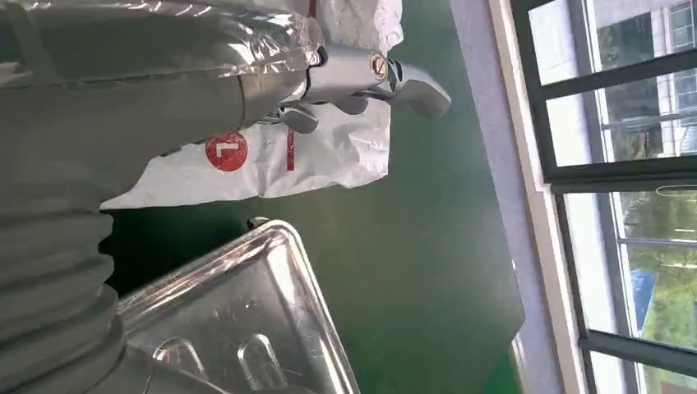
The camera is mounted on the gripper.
Query: Need depth of the steel pan at column 237, row 313 from the camera. [m]
Result: 0.22 m.
Query: What's the distance from my viewpoint to the surface at column 542, row 84 (m)?
Result: 2.26 m.
Query: Depth estimate for the surface at column 606, row 54, please. [m]
Result: 2.06 m.
Query: How far do you reckon the steel pan at column 237, row 313 is from the surface at column 542, row 134 (m)?
Result: 2.53 m.
Query: I'm wondering how far the surface at column 439, row 229 is from the surface at column 505, row 162. [m]
Result: 1.84 m.
Query: Does the surface at column 533, row 104 lie beyond 5 m of the camera? Write 1 for yes and 0 for no.
Result: 0
